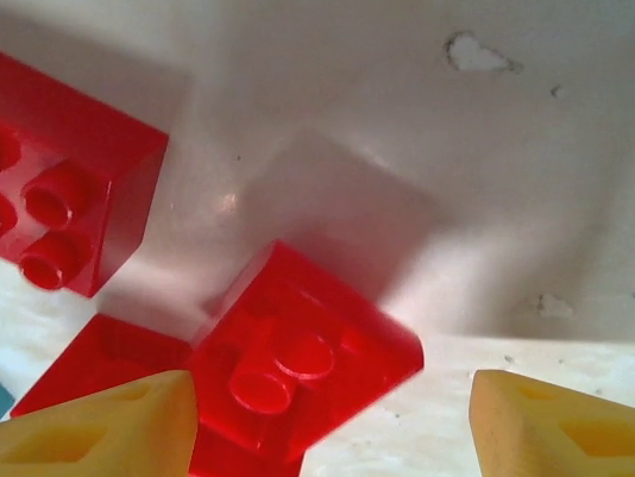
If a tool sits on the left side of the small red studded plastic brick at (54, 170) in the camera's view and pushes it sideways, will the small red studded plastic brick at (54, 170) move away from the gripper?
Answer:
no
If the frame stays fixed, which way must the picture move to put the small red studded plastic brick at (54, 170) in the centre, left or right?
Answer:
right
